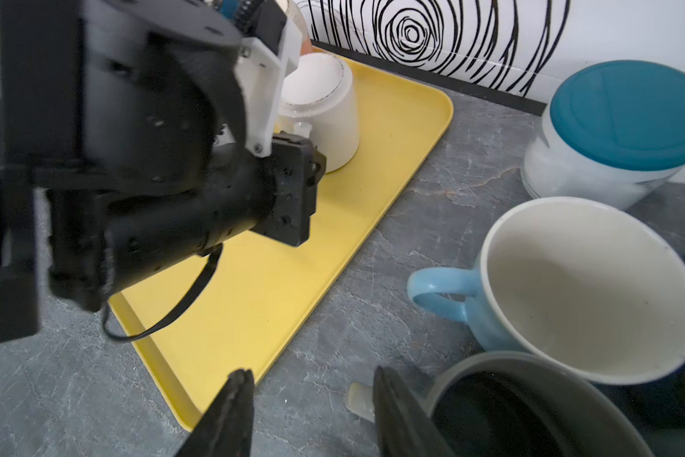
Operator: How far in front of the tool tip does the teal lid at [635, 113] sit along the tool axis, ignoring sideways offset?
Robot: 135 millimetres.
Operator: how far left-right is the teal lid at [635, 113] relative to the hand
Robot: Right by 209 millimetres.
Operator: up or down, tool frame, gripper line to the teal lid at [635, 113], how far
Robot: Up by 51 millimetres.
